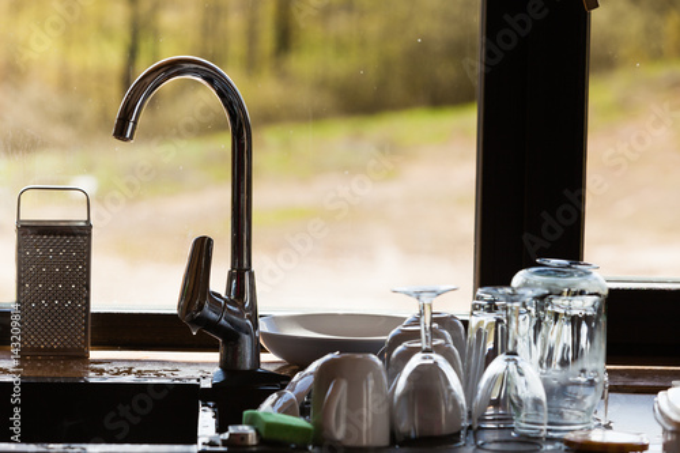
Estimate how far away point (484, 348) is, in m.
2.465
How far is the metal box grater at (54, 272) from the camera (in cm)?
281.1
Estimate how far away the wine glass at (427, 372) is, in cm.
232.9
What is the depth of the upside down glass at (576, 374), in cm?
244.6
